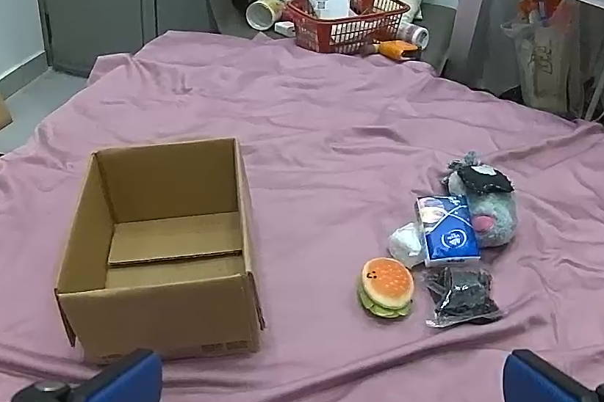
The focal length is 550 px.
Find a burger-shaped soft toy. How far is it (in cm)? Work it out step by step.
Position in the image: (386, 287)
Opposite edges: (380, 319), (391, 258)
Apparent size = √((391 − 380)² + (319 − 258)²) = 62 px
Real size ≈ 5.8 cm
Distance = focal length × real size / apparent size = 550 × 5.8 / 62 = 51.5 cm
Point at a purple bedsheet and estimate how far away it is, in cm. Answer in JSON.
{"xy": [340, 117], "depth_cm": 74.8}
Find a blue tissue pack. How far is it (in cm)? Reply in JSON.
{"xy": [447, 230], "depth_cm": 51.6}
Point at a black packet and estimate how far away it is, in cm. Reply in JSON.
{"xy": [461, 296], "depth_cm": 48.7}
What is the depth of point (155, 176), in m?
0.54
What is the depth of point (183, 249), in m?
0.54
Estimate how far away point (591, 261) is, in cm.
57.7
